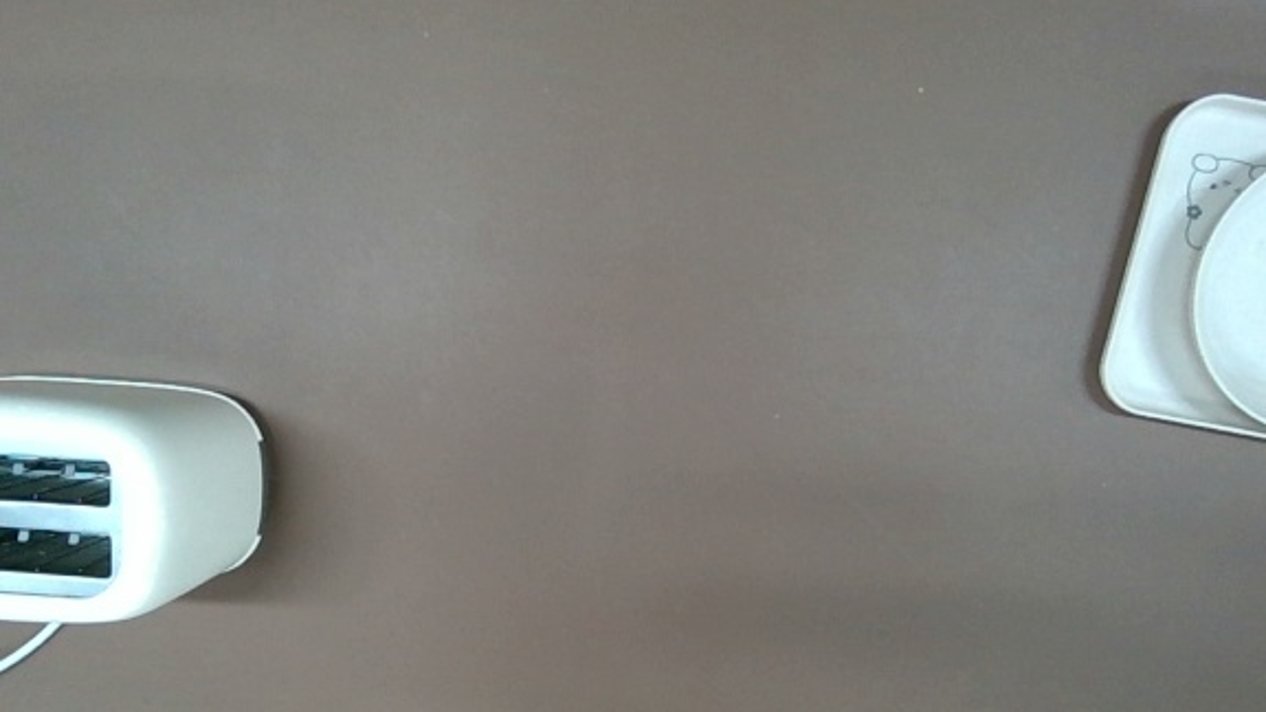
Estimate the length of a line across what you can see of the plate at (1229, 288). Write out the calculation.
Physical span: about 13.4 cm
Edges: (1229, 207), (1229, 398)
Span in the image = 398 - 207 = 191 px
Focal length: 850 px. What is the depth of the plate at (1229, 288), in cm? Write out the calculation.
Depth = focal length * physical span / span in the image = 850 * 13.4 / 191 = 59.6 cm
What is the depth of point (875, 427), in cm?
62.2
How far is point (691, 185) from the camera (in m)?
0.600
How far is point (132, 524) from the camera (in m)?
0.478
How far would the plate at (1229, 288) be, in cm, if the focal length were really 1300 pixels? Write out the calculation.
Depth = focal length * physical span / span in the image = 1300 * 13.4 / 191 = 91.2 cm
